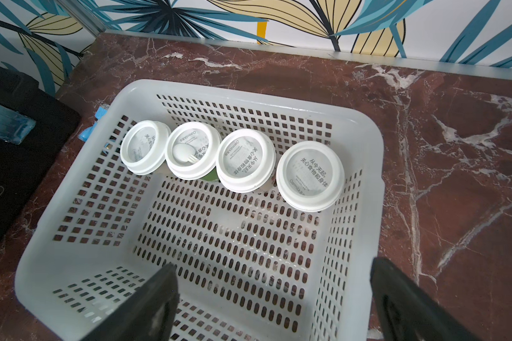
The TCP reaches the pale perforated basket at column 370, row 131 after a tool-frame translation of 0.09 m right, 0.01 m up and 0.13 m forward.
